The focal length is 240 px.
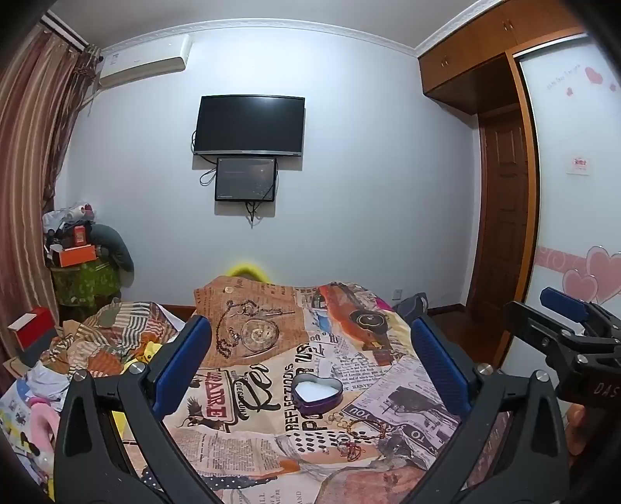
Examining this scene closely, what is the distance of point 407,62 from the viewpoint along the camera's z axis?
5.008 ft

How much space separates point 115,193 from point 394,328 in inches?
77.75

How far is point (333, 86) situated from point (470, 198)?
5.256ft

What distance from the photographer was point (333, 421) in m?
0.342

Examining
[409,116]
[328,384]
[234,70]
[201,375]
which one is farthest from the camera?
[409,116]

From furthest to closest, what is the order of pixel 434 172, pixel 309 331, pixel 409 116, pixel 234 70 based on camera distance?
pixel 434 172
pixel 409 116
pixel 234 70
pixel 309 331

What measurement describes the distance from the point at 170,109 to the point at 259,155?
81.3cm

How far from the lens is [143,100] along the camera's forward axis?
1213mm

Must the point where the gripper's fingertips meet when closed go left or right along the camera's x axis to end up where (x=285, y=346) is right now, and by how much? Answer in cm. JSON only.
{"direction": "left", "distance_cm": 7.4}

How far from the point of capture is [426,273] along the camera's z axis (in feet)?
6.364

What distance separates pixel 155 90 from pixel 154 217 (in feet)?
3.330

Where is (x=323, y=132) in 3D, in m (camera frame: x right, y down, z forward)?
(0.090, -0.834, 1.544)

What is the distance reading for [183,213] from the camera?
57.39 inches

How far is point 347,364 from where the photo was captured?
51.5 centimetres

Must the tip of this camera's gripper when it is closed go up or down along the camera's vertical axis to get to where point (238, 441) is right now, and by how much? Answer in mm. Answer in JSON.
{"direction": "down", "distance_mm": 265}

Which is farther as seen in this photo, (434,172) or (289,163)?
(434,172)

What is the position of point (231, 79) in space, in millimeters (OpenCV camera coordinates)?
(-581, -1235, 1336)

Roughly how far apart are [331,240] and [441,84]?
5.217ft

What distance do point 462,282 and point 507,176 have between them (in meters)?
1.138

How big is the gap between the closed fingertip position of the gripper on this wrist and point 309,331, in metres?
0.619

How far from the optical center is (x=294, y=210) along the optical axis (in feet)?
5.282

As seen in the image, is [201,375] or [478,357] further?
[478,357]

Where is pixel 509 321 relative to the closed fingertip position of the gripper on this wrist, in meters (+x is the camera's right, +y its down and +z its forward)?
(0.229, 0.049, 0.064)

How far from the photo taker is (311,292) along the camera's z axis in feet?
3.482

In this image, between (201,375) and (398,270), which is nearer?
(201,375)

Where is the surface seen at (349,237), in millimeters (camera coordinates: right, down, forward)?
(276, -92, 1723)

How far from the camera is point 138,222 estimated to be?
1.385m
